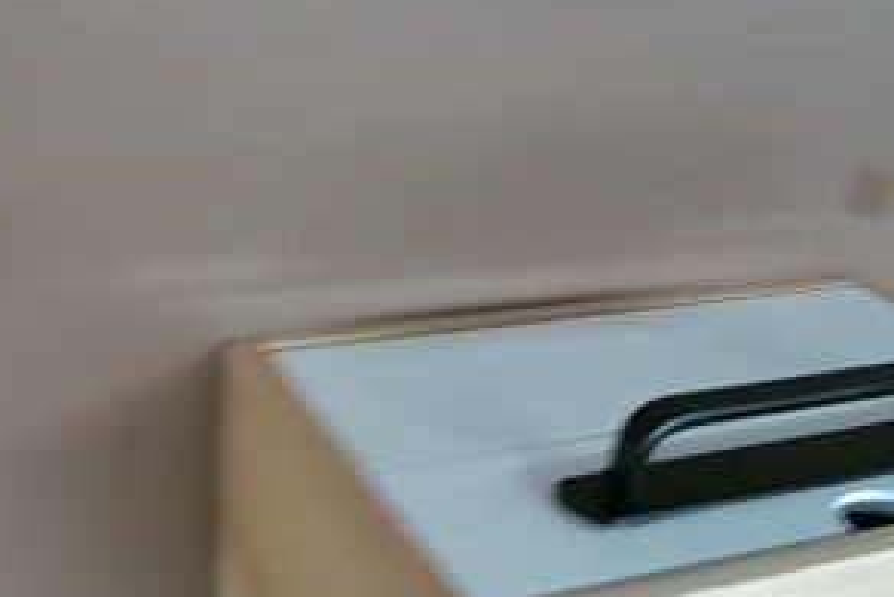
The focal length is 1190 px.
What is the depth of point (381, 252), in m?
0.505
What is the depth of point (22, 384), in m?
0.465
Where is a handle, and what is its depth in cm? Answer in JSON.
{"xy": [644, 488], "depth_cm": 38.6}
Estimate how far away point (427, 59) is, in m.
0.482
